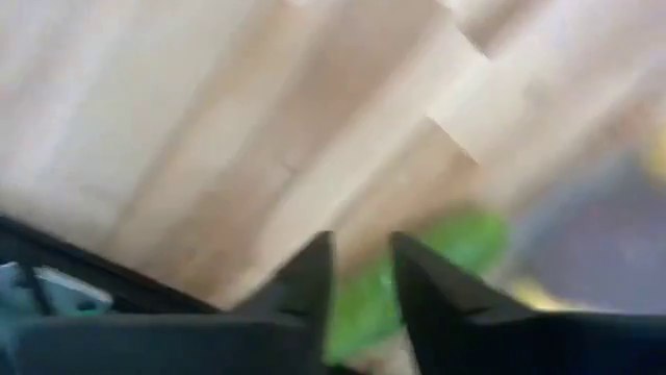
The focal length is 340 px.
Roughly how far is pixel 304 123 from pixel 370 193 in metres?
0.06

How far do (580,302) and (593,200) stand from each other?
0.374 feet

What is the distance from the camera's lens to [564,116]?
0.668 feet

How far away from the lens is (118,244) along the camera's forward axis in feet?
0.64

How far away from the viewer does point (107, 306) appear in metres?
0.18

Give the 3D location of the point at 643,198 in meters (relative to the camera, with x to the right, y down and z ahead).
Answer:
(0.229, 0.006, 0.247)

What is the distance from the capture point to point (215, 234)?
0.665 ft

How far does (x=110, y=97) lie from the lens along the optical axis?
6.23 inches

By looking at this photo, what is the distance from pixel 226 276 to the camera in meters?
0.22

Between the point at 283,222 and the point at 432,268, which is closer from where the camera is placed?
the point at 432,268

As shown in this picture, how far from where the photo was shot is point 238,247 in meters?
0.21

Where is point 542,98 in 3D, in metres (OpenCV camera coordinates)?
(0.122, -0.054, 0.196)

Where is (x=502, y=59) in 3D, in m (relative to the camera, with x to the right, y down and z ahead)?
(0.090, -0.070, 0.181)

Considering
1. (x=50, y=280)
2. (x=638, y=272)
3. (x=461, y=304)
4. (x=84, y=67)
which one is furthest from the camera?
(x=638, y=272)

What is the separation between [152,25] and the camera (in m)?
0.15

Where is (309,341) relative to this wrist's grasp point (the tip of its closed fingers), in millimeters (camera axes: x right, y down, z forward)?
(-15, 10, -45)

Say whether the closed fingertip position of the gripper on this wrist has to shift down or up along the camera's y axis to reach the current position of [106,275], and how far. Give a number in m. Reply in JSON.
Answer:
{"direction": "down", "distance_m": 0.029}

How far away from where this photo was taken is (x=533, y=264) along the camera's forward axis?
262mm

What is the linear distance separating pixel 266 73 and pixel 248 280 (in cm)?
13.3

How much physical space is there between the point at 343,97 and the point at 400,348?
0.22m

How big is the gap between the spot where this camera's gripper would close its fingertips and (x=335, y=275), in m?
0.12

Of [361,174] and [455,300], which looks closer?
[455,300]

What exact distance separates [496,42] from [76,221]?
24.7 centimetres

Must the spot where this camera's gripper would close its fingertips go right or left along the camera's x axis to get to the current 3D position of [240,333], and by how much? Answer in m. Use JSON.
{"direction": "left", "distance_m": 0.020}

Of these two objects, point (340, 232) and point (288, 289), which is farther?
point (340, 232)

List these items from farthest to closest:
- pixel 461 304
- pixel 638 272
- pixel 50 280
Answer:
1. pixel 638 272
2. pixel 50 280
3. pixel 461 304

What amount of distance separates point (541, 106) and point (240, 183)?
18.2 centimetres
